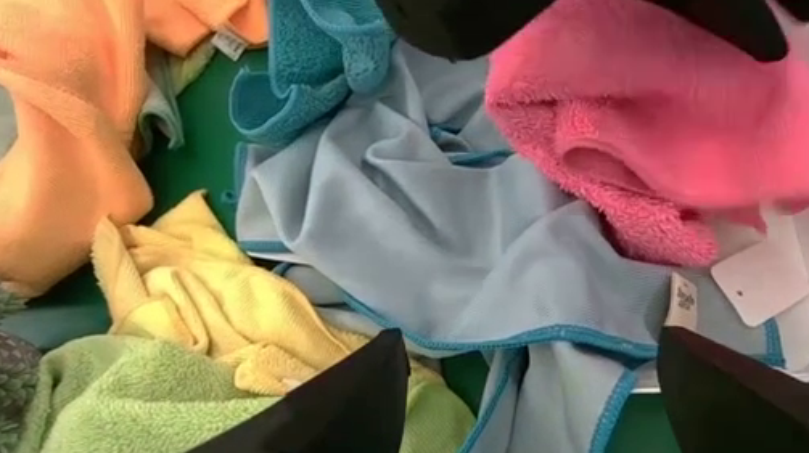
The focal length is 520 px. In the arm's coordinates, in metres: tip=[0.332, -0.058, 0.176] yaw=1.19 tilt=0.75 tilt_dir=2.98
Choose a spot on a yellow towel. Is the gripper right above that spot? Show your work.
Yellow towel: pixel (190, 296)
Going straight down, the gripper lands at: (562, 415)
Gap right in the picture ≈ -0.201 m
Gap up in the picture ≈ 0.067 m
Picture right, in the arm's axes = (cos(yaw), sin(yaw)) = (cos(1.19), sin(1.19)) = (0.372, 0.928)
Picture up, in the arm's axes = (-sin(yaw), cos(yaw)) = (-0.928, 0.372)
Move = gap right * picture right + gap up * picture up = -0.201 * (0.372, 0.928) + 0.067 * (-0.928, 0.372) = (-0.137, -0.162) m
Goal = tip + move = (0.332, -0.058) + (-0.137, -0.162) = (0.195, -0.220) m
Distance to move = sqrt((-0.137)^2 + (-0.162)^2) = 0.212 m
Lined up (within 0.02 m)? 0.212 >= 0.02, so no
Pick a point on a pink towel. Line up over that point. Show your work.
Pink towel: pixel (677, 130)
Going straight down, the gripper lands at: (562, 415)
Gap right in the picture ≈ 0.059 m
Gap up in the picture ≈ 0.121 m
Picture right, in the arm's axes = (cos(yaw), sin(yaw)) = (cos(1.19), sin(1.19)) = (0.372, 0.928)
Picture up, in the arm's axes = (-sin(yaw), cos(yaw)) = (-0.928, 0.372)
Move = gap right * picture right + gap up * picture up = 0.059 * (0.372, 0.928) + 0.121 * (-0.928, 0.372) = (-0.090, 0.100) m
Goal = tip + move = (0.332, -0.058) + (-0.090, 0.100) = (0.242, 0.042) m
Distance to move = sqrt((-0.090)^2 + 0.100^2) = 0.135 m
Lined up before the move (within 0.02 m)? 0.135 >= 0.02, so no
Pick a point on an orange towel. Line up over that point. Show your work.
Orange towel: pixel (55, 34)
Going straight down, the gripper lands at: (562, 415)
Gap right in the picture ≈ -0.294 m
Gap up in the picture ≈ 0.226 m
Picture right, in the arm's axes = (cos(yaw), sin(yaw)) = (cos(1.19), sin(1.19)) = (0.372, 0.928)
Picture up, in the arm's axes = (-sin(yaw), cos(yaw)) = (-0.928, 0.372)
Move = gap right * picture right + gap up * picture up = -0.294 * (0.372, 0.928) + 0.226 * (-0.928, 0.372) = (-0.319, -0.189) m
Goal = tip + move = (0.332, -0.058) + (-0.319, -0.189) = (0.013, -0.247) m
Distance to move = sqrt((-0.319)^2 + (-0.189)^2) = 0.371 m
Lined up before the move (within 0.02 m)? 0.371 >= 0.02, so no
